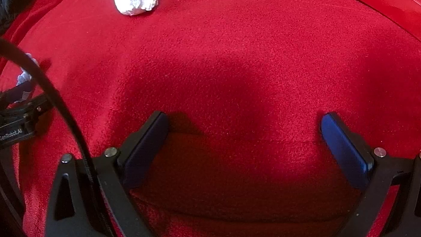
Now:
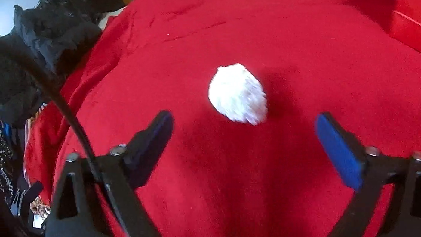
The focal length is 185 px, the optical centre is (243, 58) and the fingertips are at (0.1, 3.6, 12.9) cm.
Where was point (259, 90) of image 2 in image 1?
out of view
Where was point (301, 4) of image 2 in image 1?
out of view
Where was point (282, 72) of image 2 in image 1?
out of view
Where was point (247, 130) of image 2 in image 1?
[133, 19]
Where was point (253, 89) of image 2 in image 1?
out of view
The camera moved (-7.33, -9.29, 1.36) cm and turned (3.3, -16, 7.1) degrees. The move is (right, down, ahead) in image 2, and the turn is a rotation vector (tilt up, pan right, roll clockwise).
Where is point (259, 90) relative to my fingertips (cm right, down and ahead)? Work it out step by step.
In image 1: out of view, so can't triangulate
Depth by eye ≈ 19.6 cm
Right of the camera = (x - centre x) * depth / focal length = (259 - 243) * 19.6 / 185 = 1.7 cm
Down from the camera = (y - centre y) * depth / focal length = (90 - 58) * 19.6 / 185 = 3.4 cm
Offset = (right, down, depth) - fingertips = (1.7, 3.4, 19.6) - (0.1, 3.6, 12.9) = (1.6, -0.2, 6.7) cm
If I closed now, would that point be between the fingertips? no
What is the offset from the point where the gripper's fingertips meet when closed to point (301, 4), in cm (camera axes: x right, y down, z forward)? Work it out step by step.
In image 1: out of view, so can't triangulate
Depth by eye ≈ 32.9 cm
Right of the camera ≈ 11.1 cm
Down from the camera ≈ -10.2 cm
Offset = (right, down, depth) - fingertips = (11.1, -10.2, 32.9) - (0.1, 3.6, 12.9) = (11.0, -13.8, 20.0) cm
If I closed now, would that point be between the fingertips? no
